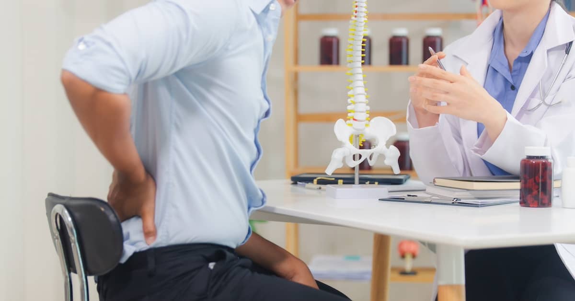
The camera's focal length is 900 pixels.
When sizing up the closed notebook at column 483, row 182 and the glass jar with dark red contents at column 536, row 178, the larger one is the closed notebook.
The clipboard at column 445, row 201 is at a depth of 1.8 meters.
